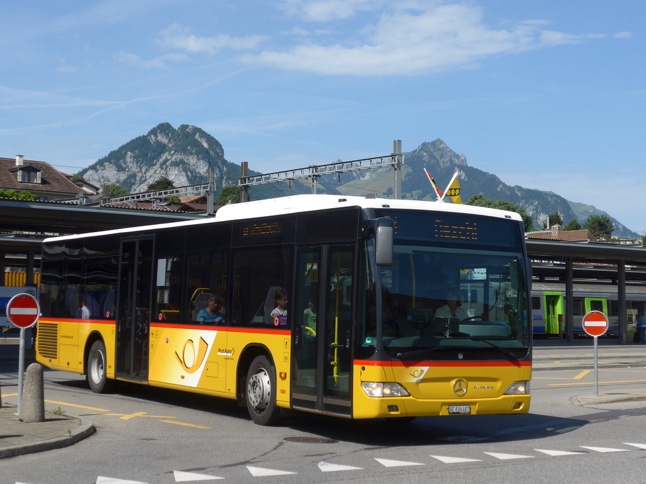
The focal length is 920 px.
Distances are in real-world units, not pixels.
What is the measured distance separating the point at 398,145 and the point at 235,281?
26.1 meters

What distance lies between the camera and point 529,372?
1165cm

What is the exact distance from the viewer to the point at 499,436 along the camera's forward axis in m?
12.2

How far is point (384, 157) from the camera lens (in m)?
39.2

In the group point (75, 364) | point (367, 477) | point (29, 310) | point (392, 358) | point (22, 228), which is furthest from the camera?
point (22, 228)

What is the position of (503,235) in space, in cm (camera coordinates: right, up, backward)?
(234, 8, -1190)

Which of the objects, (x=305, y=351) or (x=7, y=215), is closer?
(x=305, y=351)

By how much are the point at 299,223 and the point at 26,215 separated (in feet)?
73.5

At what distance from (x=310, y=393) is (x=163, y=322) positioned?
4529mm

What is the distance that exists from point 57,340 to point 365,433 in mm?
8880

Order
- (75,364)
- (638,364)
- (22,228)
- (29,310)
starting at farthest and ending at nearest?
(22,228)
(638,364)
(75,364)
(29,310)

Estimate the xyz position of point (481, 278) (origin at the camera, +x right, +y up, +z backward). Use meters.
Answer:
(1.97, -0.45, -11.42)

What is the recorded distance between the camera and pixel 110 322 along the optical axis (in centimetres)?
1680

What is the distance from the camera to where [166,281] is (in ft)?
50.0

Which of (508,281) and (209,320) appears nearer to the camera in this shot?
(508,281)

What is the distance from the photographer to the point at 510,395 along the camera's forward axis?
11.5 meters

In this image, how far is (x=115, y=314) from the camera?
1666cm

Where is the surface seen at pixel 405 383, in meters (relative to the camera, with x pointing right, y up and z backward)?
(0.96, -1.66, -10.76)

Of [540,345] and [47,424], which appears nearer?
[47,424]

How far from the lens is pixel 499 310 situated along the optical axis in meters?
11.5

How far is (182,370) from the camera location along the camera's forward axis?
1450 cm

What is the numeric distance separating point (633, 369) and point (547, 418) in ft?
52.7

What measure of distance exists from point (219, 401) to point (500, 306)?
6.72 m
